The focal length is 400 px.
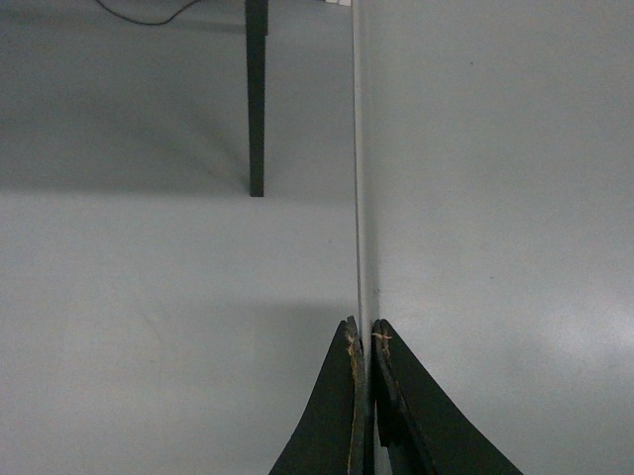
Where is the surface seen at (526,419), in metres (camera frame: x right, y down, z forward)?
(0.054, 0.047, 0.108)

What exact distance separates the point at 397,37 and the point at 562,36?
7.0 centimetres

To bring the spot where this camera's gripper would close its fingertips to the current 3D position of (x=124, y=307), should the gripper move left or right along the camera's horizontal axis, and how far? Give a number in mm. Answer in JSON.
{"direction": "left", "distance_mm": 450}

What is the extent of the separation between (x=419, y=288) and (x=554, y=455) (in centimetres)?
5.6

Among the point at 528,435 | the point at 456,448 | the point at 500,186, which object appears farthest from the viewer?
the point at 500,186

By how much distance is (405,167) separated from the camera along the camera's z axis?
12.7 cm

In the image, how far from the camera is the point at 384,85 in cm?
13.5

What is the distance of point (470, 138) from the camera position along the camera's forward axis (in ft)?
0.438

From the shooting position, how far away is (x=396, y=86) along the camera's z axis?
5.37 inches

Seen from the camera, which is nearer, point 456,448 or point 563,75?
point 456,448

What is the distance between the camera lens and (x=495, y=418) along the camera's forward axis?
0.109m

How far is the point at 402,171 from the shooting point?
4.98 inches

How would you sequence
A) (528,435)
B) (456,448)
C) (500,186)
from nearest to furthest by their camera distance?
(456,448), (528,435), (500,186)

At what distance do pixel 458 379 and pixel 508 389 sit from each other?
1.4 centimetres

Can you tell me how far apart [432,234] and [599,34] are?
0.123 metres

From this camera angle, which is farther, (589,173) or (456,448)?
(589,173)

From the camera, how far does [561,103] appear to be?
5.78 inches

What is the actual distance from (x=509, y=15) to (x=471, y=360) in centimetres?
13.5

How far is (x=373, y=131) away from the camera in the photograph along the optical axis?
13.0 cm

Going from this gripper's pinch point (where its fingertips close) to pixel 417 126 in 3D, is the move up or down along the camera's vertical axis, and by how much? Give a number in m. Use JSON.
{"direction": "up", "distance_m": 0.062}

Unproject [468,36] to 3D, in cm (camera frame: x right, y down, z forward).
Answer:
(5.4, -7.9, 15.0)

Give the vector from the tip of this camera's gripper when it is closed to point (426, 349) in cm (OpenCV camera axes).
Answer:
(1.9, 0.6, 1.1)

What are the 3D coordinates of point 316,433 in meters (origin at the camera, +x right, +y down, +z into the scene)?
(-0.002, 0.031, 0.065)

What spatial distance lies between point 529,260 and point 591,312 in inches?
0.91

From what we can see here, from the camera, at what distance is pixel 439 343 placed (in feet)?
0.363

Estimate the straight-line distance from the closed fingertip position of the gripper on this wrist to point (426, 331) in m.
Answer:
0.021
